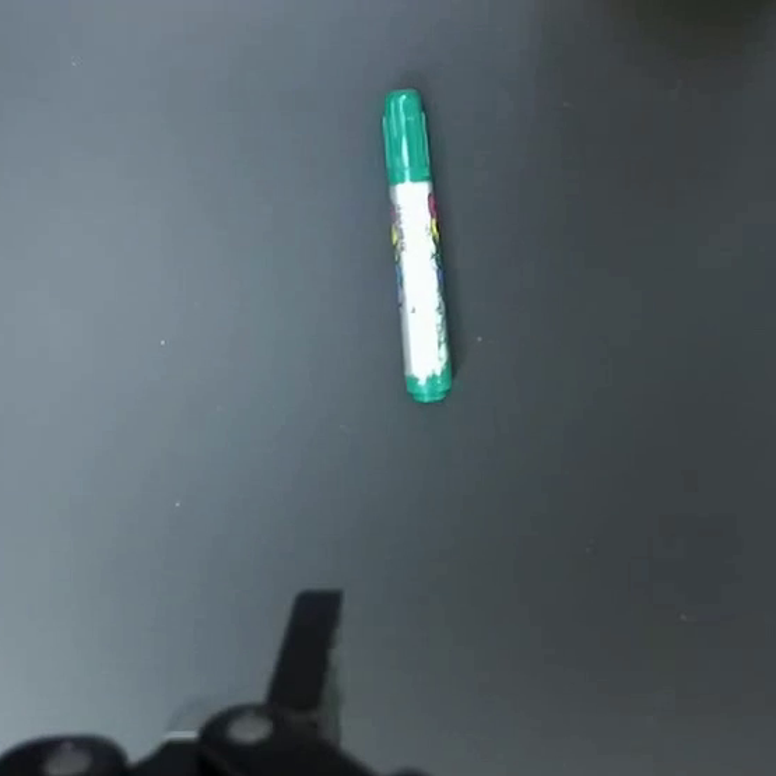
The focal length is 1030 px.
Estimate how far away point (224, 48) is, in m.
0.386
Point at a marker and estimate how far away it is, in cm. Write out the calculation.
Pixel: (418, 249)
Edges: (401, 89), (430, 401)
Span in pixels = sqrt((430 - 401)^2 + (401 - 89)^2) = 313 px
Real span: about 11.9 cm
Depth = focal length * real span / span in pixels = 1030 * 11.9 / 313 = 39.2 cm
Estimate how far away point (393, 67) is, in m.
0.393
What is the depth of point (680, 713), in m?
0.509
